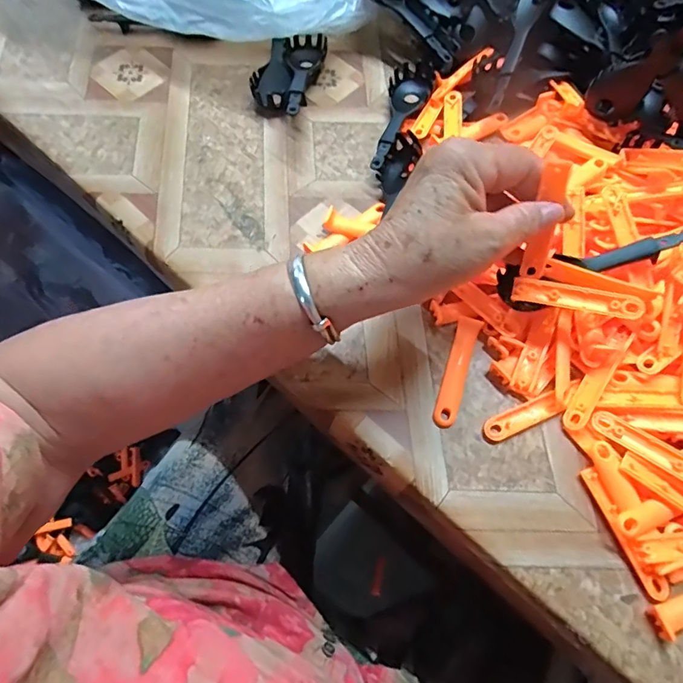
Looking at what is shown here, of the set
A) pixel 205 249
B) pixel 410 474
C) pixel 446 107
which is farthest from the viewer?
pixel 446 107

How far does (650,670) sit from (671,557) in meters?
0.060

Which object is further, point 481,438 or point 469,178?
point 481,438

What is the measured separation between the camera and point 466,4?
40.3 cm

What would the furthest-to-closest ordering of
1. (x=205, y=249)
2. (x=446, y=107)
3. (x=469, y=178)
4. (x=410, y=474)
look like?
(x=446, y=107)
(x=205, y=249)
(x=410, y=474)
(x=469, y=178)

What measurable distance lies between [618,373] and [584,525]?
0.331 feet

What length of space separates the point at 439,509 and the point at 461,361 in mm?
100

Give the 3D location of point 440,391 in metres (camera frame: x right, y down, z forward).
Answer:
(0.066, 0.034, 0.325)

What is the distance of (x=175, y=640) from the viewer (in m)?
0.233

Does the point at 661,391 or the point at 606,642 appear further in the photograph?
the point at 661,391

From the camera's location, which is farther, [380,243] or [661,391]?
[661,391]

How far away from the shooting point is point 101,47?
17.86 inches

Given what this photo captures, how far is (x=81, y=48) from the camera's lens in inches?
17.81

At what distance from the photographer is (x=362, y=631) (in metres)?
0.455

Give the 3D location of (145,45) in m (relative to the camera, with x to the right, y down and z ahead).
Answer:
(-0.184, -0.279, 0.455)

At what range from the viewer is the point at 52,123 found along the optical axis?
41.6 cm

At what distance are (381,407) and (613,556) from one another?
16.2 cm

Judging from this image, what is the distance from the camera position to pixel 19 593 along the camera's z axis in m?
0.201

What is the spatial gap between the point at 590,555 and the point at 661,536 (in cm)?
4.1

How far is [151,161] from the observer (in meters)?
0.405

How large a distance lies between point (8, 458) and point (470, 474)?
0.827 ft

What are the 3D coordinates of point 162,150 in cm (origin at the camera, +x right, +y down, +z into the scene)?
(-15.1, -16.1, 40.8)

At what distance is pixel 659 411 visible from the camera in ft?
1.013
